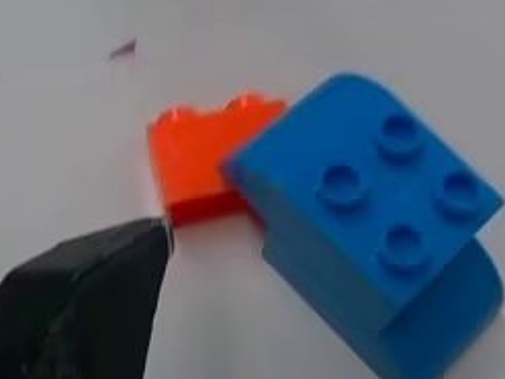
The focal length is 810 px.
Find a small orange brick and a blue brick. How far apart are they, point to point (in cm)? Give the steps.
Small orange brick: pixel (205, 160), depth ≈ 17.8 cm
Blue brick: pixel (375, 224), depth ≈ 15.1 cm
Difference in the image plane ≈ 3.9 cm
Depth difference = 17.8 - 15.1 = 2.7 cm
Total distance = sqrt(difference in the image plane^2 + depth difference^2) = sqrt(3.9^2 + 2.7^2) = 4.7 cm
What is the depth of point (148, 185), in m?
0.183
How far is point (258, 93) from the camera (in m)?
0.199
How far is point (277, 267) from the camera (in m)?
0.180
